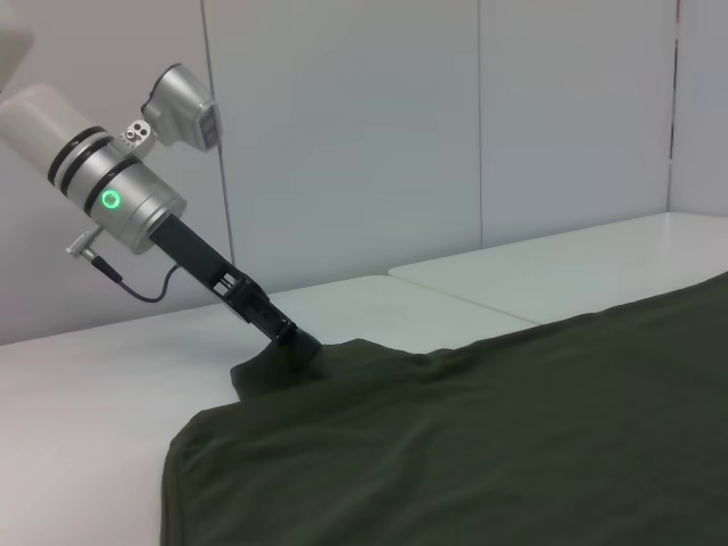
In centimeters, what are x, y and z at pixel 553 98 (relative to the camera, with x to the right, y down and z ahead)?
(27.9, -26.8, 105.7)

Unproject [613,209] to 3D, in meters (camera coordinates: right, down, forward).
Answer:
(0.412, -0.109, 1.174)

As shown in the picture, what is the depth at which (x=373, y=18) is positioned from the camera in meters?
0.880

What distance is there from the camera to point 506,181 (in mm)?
1047

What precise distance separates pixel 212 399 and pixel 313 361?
0.283 feet

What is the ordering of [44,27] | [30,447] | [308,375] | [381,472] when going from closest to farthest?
1. [381,472]
2. [30,447]
3. [308,375]
4. [44,27]

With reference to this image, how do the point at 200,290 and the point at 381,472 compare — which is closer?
the point at 381,472

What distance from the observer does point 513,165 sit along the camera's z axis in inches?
41.21

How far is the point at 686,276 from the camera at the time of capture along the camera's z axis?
810mm

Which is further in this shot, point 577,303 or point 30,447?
point 577,303

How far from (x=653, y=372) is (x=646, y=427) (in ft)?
0.321

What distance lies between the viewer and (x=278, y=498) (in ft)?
1.305

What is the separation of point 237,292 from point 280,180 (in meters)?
0.339

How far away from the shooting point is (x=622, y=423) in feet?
1.519

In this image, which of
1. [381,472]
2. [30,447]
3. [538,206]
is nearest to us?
[381,472]

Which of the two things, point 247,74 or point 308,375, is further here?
point 247,74

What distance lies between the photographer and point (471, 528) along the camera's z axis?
14.12 inches

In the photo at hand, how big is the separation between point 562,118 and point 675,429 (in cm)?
71.9

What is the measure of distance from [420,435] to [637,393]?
17.0cm

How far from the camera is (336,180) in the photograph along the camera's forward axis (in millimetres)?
899

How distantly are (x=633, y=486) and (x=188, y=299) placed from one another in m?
0.583

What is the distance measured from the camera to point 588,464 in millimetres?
415

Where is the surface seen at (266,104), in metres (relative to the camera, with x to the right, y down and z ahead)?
(-0.125, -0.205, 0.831)
